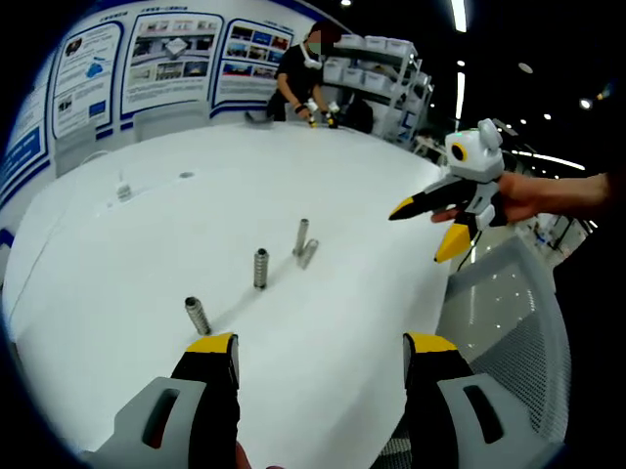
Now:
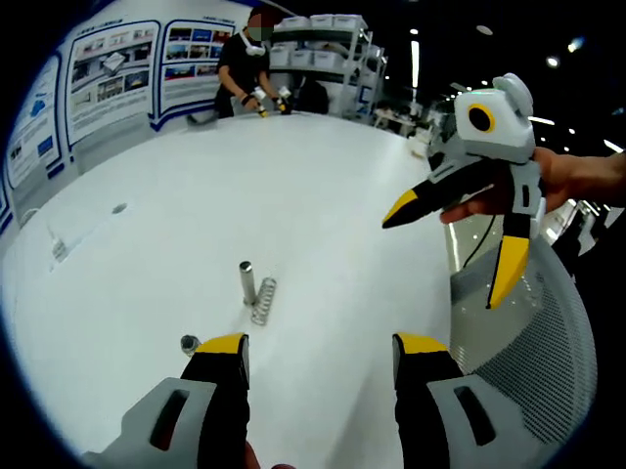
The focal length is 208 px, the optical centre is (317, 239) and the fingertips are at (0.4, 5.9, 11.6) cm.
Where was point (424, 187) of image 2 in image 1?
[420, 195]
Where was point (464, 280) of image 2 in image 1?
[458, 281]
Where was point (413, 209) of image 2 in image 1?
[409, 210]
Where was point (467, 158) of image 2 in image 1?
[452, 178]
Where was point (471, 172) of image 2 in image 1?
[454, 188]
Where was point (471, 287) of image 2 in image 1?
[463, 287]
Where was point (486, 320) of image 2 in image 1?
[476, 319]
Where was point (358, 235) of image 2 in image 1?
[374, 239]
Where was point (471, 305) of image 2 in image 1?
[461, 301]
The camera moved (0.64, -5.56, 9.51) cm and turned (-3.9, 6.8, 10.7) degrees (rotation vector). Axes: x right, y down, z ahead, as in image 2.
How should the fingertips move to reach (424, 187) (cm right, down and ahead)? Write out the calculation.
Same point in image 1: (420, 195)
Lens distortion: too large to triangulate
Depth by eye ≈ 18.5 cm
Right of the camera ≈ 10.8 cm
Down from the camera ≈ -5.3 cm
Offset = (right, down, depth) - fingertips = (10.8, -5.3, 18.5) - (0.4, 5.9, 11.6) = (10.4, -11.2, 6.9) cm
Between the fingers? no
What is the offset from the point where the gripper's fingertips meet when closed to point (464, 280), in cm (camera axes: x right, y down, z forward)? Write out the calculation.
Same point in image 1: (458, 281)
Lens distortion: too large to triangulate
Depth by eye ≈ 26.1 cm
Right of the camera ≈ 22.9 cm
Down from the camera ≈ 6.4 cm
Offset = (right, down, depth) - fingertips = (22.9, 6.4, 26.1) - (0.4, 5.9, 11.6) = (22.5, 0.5, 14.5) cm
Between the fingers? no
